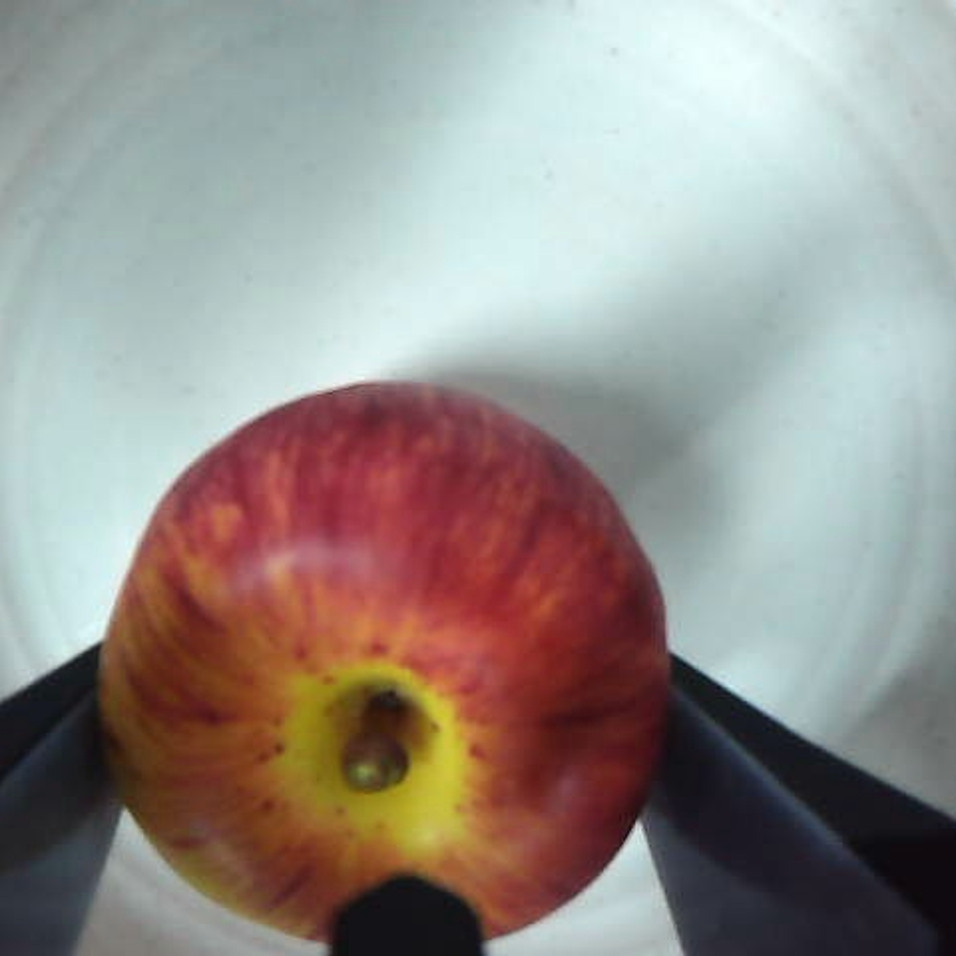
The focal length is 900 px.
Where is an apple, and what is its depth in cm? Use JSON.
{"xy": [387, 656], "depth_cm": 8.8}
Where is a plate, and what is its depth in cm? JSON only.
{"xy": [706, 234], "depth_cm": 15.0}
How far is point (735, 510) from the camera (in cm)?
15.0
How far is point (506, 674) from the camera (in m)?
0.088
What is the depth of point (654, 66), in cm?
15.0
